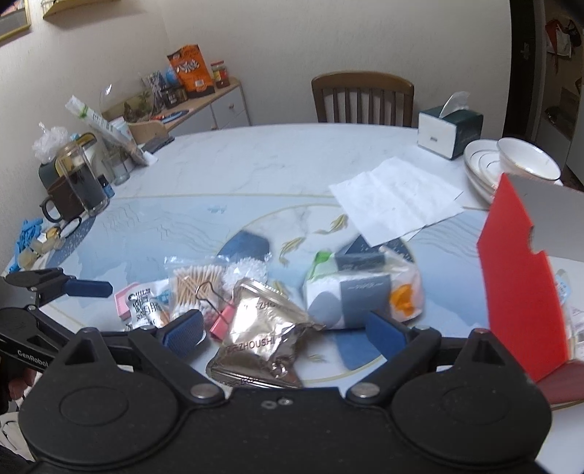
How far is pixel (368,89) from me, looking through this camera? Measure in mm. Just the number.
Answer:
1008
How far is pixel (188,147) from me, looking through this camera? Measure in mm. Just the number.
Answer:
658
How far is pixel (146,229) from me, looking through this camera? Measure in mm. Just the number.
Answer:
422
